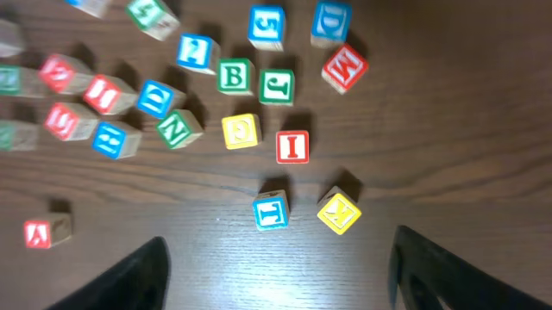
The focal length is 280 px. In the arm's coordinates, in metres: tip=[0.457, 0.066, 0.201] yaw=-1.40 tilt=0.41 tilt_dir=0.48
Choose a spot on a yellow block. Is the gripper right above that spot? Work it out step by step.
Yellow block: at (240, 125)
Going straight down, the gripper lands at: (298, 180)
Gap right in the image ≈ -0.053 m
Gap up in the image ≈ 0.055 m
Image right, in the arm's axes = (cos(yaw), sin(yaw)) = (cos(-1.40), sin(-1.40)) = (0.170, -0.985)
Image up, in the arm's axes = (-sin(yaw), cos(yaw)) = (0.985, 0.170)
Move = gap right × image right + gap up × image up = -0.053 × (0.170, -0.985) + 0.055 × (0.985, 0.170) = (0.045, 0.062) m
New position = tip + move = (0.457, 0.066) + (0.045, 0.062) = (0.502, 0.128) m
Distance to move = √(0.045² + 0.062²) = 0.077 m
Lined up (within 0.02 m)? 0.077 ≥ 0.02, so no
